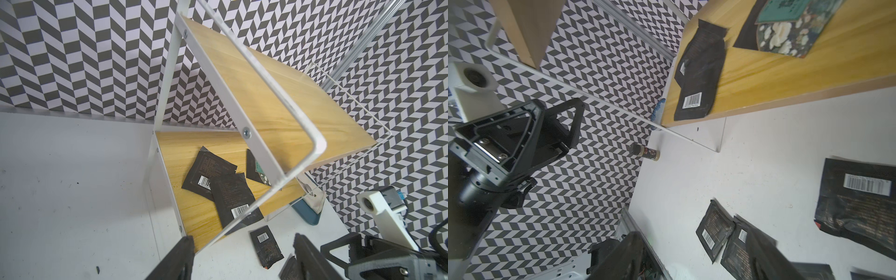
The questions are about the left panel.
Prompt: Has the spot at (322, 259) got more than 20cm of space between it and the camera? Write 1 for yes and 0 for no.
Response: 0

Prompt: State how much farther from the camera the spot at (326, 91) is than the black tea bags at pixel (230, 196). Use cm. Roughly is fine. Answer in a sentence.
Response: The spot at (326, 91) is 51cm farther back.

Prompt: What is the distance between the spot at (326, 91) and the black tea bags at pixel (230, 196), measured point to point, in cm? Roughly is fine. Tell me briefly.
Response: Around 77cm.

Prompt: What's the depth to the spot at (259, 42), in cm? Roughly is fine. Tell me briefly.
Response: Somewhere near 49cm.

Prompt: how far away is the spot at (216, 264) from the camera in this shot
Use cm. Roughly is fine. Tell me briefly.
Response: Around 35cm.

